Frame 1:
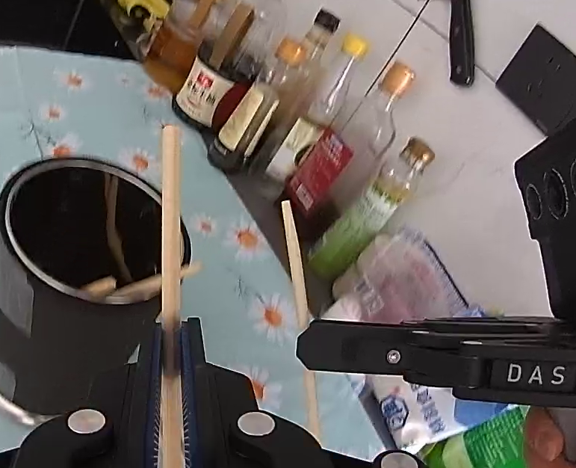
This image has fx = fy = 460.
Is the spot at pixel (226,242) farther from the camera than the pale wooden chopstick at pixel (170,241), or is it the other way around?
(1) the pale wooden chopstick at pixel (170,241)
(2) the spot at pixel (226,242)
2
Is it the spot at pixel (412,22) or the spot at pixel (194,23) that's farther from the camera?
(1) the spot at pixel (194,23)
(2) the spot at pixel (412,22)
1
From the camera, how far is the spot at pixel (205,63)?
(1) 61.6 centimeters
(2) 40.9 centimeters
1
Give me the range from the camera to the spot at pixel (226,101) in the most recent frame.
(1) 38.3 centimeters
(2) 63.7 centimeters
2
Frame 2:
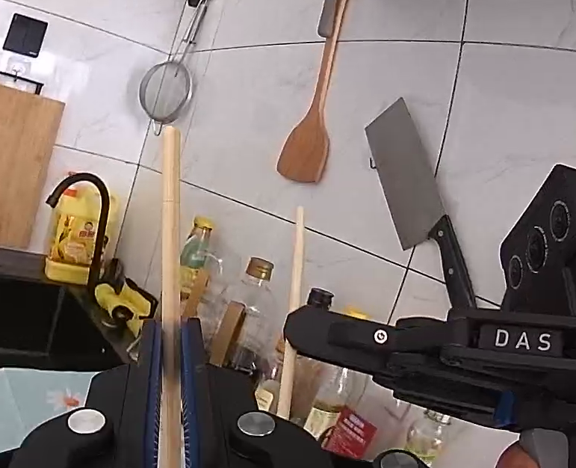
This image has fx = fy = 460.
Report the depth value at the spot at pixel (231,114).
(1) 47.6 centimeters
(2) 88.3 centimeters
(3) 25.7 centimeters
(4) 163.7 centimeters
2
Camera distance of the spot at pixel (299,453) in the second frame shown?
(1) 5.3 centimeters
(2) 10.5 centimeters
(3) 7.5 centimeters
3
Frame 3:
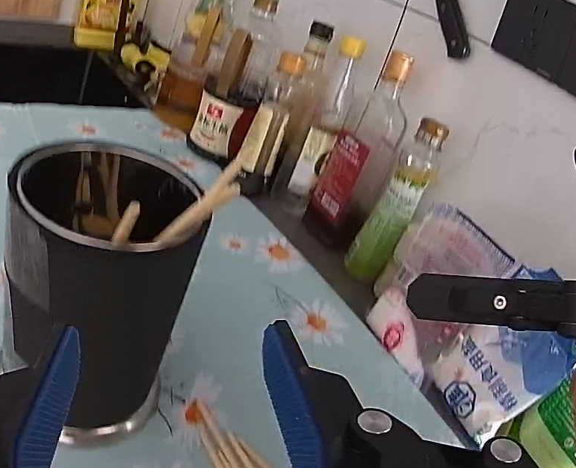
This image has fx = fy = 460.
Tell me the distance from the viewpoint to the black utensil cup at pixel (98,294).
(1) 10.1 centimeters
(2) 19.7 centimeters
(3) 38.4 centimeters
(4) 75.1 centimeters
2
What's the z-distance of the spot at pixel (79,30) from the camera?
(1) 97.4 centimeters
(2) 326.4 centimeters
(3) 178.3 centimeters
1
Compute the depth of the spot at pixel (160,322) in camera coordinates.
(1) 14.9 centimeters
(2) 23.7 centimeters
2
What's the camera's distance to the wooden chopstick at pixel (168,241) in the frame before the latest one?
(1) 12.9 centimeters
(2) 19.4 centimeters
1
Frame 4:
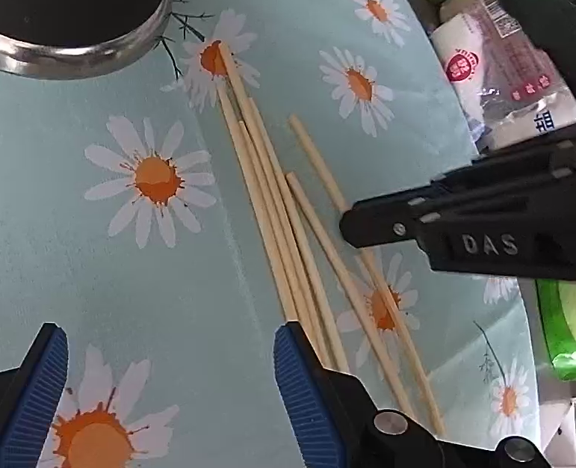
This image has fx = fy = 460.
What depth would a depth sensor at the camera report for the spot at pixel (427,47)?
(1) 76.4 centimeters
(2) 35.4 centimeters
2
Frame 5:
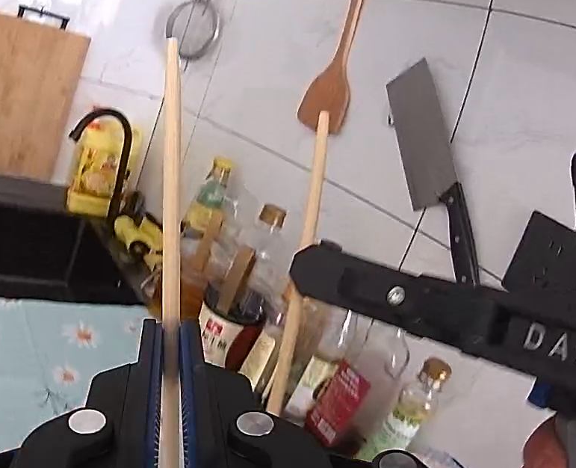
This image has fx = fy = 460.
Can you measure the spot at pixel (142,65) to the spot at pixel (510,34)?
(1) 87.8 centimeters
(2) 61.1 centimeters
1
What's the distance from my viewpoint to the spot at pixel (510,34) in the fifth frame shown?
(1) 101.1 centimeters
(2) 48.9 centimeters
2
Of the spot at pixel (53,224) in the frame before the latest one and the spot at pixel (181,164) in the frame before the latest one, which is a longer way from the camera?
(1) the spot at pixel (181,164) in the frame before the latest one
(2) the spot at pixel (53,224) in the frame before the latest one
1
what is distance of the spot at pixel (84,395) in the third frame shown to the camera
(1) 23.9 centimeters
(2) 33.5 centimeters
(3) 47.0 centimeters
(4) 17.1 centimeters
1
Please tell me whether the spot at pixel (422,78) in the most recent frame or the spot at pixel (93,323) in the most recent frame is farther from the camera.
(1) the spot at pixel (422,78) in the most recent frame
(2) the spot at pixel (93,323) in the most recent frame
2
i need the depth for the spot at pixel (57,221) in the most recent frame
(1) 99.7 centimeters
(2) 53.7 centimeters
1
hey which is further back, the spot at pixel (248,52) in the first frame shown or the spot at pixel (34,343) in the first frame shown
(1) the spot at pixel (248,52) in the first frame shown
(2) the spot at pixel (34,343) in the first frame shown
1
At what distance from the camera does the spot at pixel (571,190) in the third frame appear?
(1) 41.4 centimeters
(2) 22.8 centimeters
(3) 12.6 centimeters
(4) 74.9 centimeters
1
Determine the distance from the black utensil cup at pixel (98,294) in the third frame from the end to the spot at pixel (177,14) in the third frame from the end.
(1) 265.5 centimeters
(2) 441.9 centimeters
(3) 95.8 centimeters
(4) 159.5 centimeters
3
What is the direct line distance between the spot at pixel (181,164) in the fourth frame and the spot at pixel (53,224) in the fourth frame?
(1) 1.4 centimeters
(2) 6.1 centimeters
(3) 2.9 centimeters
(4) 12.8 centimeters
2
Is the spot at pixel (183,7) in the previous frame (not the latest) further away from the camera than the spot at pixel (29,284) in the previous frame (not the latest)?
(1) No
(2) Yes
2
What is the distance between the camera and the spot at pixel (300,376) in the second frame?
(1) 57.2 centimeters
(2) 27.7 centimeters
1
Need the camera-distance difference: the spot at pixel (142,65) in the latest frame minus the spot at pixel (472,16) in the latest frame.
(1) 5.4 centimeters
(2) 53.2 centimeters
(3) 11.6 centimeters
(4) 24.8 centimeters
2
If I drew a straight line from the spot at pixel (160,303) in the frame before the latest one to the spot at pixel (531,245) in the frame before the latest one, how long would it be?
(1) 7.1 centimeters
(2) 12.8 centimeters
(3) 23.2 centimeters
2
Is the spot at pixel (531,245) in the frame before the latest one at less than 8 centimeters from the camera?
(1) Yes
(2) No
2
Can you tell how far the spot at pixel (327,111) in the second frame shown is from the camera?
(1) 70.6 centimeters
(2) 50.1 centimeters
1
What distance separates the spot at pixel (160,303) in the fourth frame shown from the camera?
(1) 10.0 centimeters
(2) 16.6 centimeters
2
